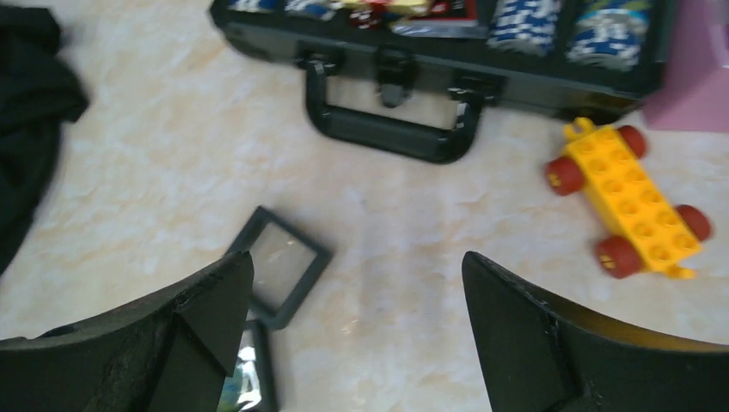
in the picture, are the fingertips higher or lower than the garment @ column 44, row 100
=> lower
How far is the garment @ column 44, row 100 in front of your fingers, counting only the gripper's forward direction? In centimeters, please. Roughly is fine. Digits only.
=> 22
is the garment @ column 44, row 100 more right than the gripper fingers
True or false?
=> false
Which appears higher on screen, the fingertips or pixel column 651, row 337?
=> the fingertips
